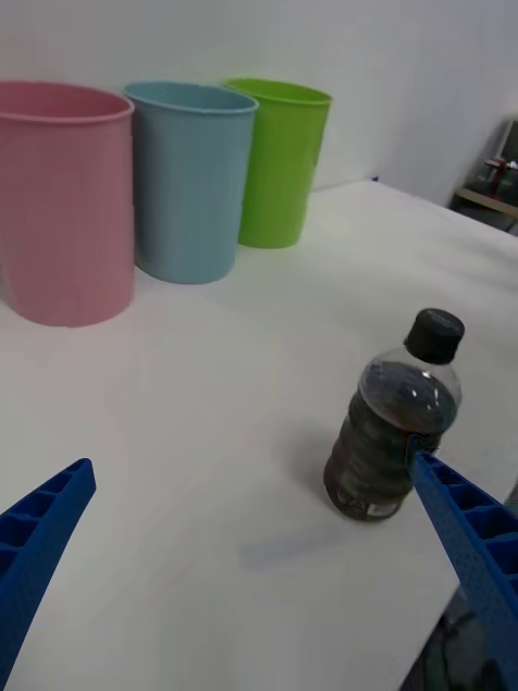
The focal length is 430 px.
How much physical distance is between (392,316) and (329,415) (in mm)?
232

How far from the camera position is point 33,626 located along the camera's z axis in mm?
268

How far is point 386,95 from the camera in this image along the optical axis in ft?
3.13

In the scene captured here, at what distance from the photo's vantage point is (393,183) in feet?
3.95

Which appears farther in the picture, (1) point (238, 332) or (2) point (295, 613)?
(1) point (238, 332)

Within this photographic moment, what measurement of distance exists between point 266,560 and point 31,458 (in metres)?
0.21

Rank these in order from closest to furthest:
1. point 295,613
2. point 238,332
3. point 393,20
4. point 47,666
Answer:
point 47,666 < point 295,613 < point 238,332 < point 393,20

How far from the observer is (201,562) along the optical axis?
0.31m

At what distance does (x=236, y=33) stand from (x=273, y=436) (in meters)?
0.59

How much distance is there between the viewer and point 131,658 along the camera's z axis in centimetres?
26.0

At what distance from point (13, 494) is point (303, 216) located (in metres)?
0.58

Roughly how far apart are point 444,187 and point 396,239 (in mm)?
816

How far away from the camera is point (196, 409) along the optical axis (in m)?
0.42

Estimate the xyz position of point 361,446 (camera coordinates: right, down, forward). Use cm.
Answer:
(7.4, 7.3, 30.6)

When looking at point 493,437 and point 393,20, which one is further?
point 393,20

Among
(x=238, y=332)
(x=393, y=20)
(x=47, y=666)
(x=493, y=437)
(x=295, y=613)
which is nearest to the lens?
(x=47, y=666)

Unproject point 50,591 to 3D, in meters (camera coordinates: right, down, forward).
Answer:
(-0.140, 0.165, 0.283)

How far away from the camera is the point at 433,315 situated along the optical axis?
0.27 meters

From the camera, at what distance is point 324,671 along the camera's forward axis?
0.27 metres

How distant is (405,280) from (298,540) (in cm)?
49.5

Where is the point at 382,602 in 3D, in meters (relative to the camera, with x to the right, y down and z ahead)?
(0.089, 0.185, 0.305)

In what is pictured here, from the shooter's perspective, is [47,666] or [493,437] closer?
[47,666]

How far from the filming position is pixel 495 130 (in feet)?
4.91
